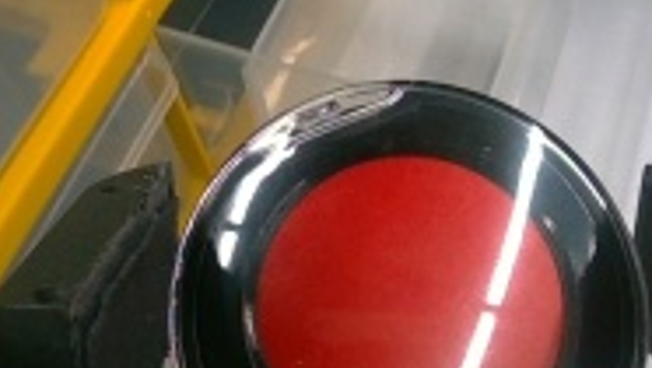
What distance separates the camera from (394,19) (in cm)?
34.4

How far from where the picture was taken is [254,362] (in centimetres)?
8.3

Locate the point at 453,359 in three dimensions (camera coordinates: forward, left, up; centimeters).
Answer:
(8.3, -1.4, -1.9)

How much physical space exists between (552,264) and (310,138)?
1.23 inches

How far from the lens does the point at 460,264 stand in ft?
0.281

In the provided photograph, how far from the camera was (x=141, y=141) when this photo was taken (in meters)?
0.211

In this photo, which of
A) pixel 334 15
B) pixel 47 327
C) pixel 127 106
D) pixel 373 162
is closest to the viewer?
pixel 47 327

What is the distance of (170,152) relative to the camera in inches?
9.97

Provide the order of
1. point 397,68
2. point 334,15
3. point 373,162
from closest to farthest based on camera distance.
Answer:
point 373,162, point 334,15, point 397,68

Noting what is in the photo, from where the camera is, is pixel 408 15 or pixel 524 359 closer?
pixel 524 359

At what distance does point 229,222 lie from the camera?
3.47 inches

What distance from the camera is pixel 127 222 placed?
8.4cm

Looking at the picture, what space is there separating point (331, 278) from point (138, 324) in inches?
0.85

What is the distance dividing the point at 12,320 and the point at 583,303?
0.058m

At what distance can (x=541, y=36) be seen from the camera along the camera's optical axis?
0.210 metres

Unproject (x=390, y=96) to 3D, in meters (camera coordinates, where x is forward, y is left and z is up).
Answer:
(0.091, -0.008, 0.011)

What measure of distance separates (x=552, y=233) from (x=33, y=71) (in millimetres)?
135

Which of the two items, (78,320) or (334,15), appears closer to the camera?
(78,320)

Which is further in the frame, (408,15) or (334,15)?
(408,15)

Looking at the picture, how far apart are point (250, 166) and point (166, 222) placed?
0.041 feet

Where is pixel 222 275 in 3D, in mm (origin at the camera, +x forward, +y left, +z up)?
(86, 12, -10)

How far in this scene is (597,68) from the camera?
324mm
